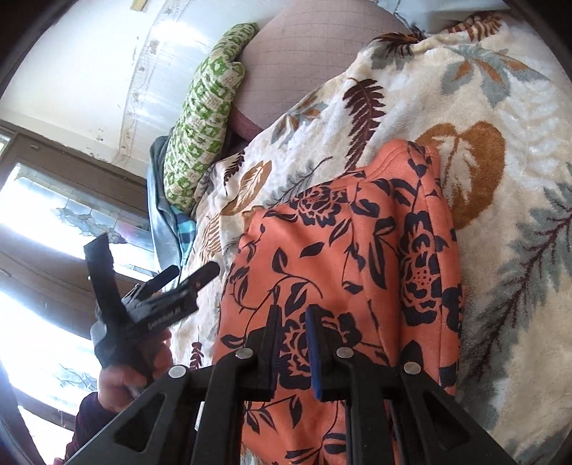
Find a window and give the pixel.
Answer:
(54, 215)

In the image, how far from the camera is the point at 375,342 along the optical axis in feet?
0.340

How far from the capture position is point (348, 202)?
158 mm

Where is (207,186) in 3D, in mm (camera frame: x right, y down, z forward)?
(-255, -203, 622)

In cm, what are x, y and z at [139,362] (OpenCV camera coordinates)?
(-14.5, 10.6, 15.6)

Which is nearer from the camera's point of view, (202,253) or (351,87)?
(351,87)

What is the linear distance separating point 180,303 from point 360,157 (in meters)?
0.233

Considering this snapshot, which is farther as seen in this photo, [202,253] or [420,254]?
[202,253]

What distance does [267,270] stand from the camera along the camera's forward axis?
0.199 metres

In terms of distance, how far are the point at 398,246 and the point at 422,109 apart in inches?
6.79

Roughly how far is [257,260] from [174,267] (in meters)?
0.159

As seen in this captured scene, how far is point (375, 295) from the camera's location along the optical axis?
0.110 meters

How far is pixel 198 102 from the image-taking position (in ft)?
1.341

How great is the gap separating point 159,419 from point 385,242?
0.445 ft

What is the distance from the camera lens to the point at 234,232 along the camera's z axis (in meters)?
0.404

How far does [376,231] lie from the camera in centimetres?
12.4

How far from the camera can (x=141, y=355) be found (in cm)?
15.9
